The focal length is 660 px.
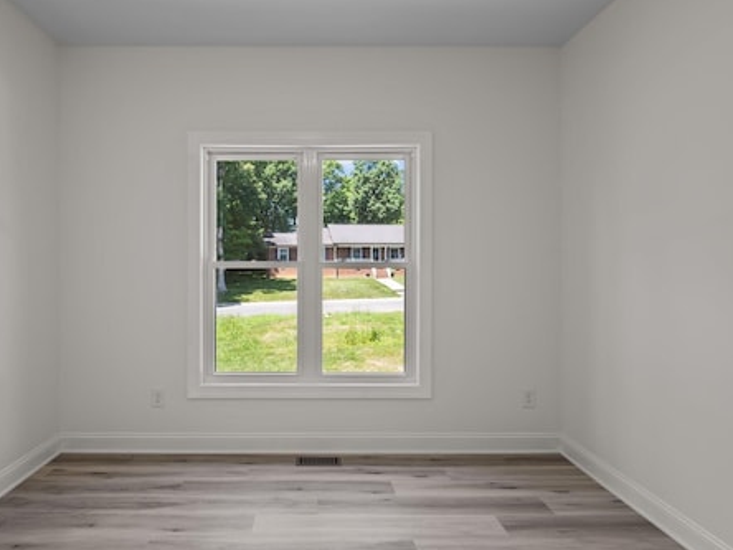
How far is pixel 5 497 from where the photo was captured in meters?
3.23

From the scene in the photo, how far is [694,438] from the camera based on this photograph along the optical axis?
2.92 meters

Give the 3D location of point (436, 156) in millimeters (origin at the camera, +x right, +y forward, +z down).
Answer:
(432, 4189, -745)

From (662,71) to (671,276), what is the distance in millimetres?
934

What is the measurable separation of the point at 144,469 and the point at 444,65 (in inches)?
120

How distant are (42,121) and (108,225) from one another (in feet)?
2.36

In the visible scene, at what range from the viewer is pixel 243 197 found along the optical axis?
4243mm

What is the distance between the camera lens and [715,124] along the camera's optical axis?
2768mm

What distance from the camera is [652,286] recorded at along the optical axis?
324 centimetres

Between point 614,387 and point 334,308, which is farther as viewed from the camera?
point 334,308

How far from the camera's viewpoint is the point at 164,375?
4054 millimetres

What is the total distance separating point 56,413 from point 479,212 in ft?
9.58

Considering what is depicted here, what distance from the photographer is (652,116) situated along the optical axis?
3223 mm

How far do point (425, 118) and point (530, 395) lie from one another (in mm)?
1858

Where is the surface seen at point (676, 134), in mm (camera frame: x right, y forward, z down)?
(1353, 3043, -620)

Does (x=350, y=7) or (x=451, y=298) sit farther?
(x=451, y=298)

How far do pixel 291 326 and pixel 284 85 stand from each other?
5.04 ft

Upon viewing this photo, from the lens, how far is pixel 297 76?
4.09m

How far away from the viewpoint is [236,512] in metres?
3.13

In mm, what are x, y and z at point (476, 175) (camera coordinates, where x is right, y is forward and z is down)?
(680, 4218, -622)
